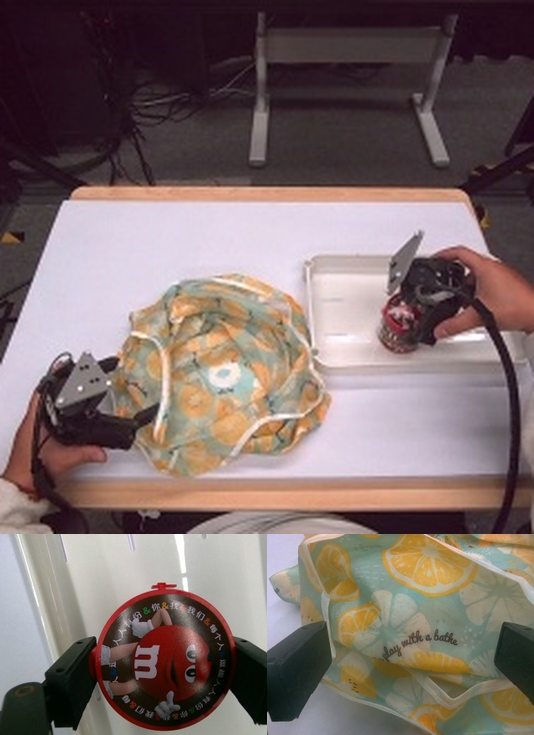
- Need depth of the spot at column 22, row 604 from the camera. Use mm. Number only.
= 147
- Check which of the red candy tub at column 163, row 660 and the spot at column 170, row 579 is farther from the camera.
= spot at column 170, row 579
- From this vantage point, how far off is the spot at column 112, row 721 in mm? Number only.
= 163
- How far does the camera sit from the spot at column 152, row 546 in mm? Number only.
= 149
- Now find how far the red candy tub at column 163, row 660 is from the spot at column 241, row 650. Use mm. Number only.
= 34
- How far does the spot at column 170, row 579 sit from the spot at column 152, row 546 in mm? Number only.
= 31
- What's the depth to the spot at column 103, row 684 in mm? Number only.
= 79
